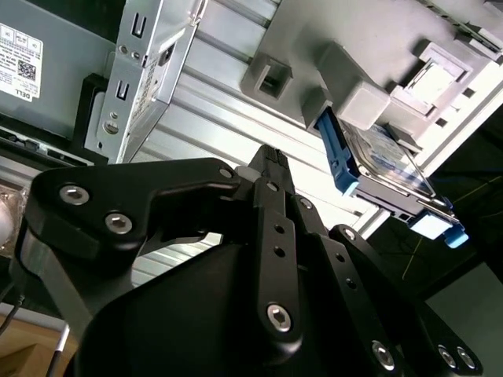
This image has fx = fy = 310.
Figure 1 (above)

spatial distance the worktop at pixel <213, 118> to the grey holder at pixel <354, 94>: 20.5 centimetres
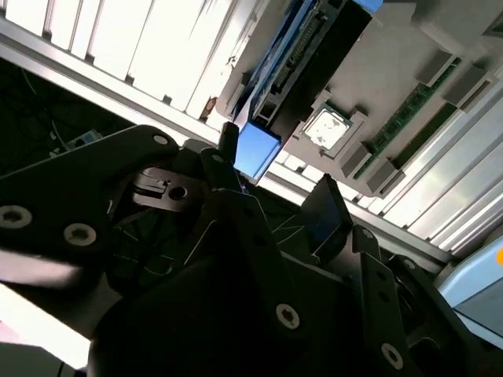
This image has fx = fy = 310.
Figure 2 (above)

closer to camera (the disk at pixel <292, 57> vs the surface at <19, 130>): the disk at pixel <292, 57>
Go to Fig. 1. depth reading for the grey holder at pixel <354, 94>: 20.2 centimetres
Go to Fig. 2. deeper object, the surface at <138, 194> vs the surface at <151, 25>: the surface at <151, 25>
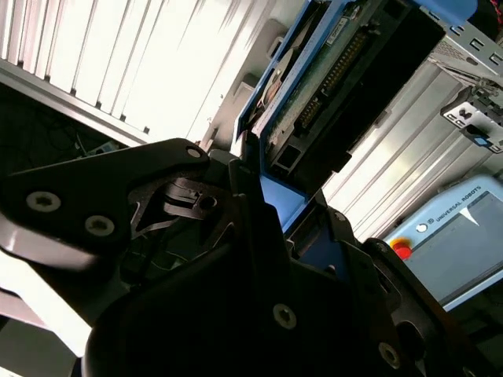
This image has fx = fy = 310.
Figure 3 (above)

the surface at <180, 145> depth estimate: 10.9 centimetres
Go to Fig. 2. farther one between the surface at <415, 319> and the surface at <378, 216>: the surface at <378, 216>
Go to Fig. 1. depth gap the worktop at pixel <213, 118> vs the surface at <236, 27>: 6.0 centimetres
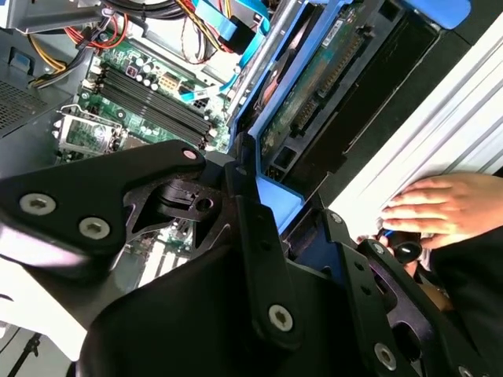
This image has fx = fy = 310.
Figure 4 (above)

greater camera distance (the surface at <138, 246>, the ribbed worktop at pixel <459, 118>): the surface at <138, 246>
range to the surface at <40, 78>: 33.6 centimetres
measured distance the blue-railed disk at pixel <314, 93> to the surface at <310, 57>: 1.9 centimetres
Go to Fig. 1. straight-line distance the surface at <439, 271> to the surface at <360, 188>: 181.9 centimetres
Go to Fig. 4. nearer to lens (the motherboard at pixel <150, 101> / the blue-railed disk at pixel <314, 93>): the blue-railed disk
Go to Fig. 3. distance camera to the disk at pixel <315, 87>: 12.5 centimetres
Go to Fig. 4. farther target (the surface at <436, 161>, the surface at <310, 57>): the surface at <436, 161>
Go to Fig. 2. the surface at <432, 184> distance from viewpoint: 35.3 centimetres
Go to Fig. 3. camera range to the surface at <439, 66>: 39.6 centimetres
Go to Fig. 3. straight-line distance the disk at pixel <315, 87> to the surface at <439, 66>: 36.6 centimetres
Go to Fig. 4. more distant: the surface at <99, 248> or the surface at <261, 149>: the surface at <261, 149>
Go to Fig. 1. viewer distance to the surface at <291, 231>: 9.7 centimetres
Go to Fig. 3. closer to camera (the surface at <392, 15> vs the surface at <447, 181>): the surface at <392, 15>
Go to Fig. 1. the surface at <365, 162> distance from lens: 24.3 centimetres
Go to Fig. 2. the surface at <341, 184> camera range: 35.4 centimetres
